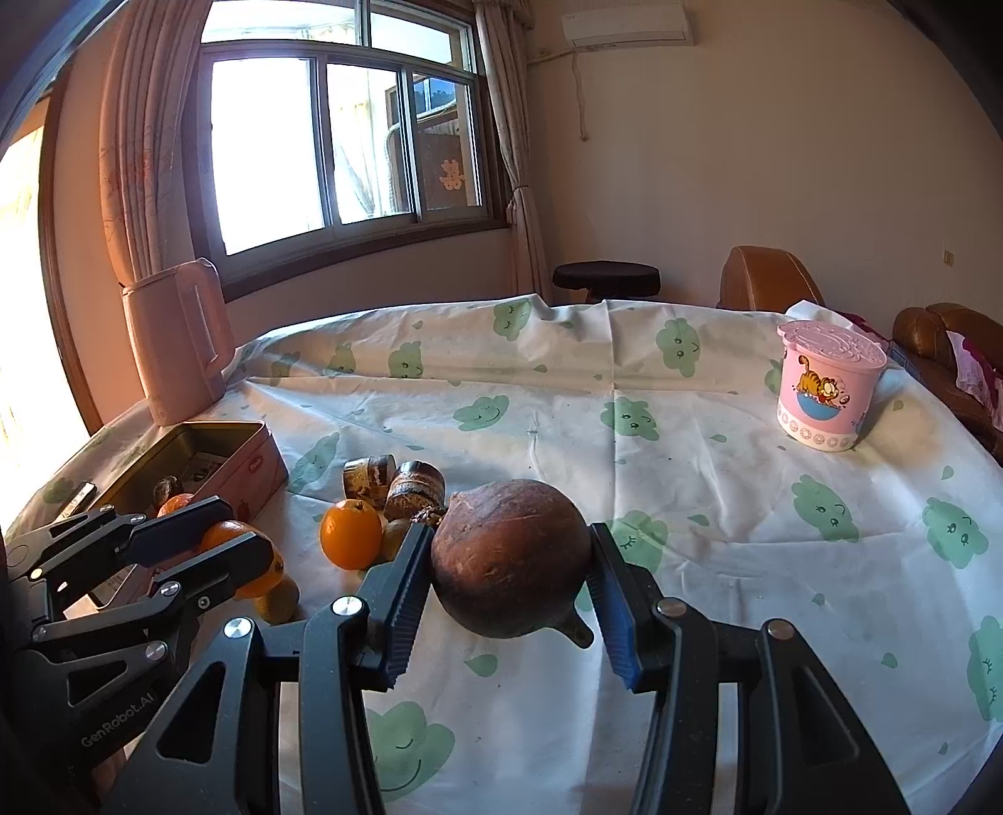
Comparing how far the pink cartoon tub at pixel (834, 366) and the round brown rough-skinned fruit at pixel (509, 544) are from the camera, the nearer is the round brown rough-skinned fruit.
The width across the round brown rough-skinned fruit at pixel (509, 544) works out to 42mm.
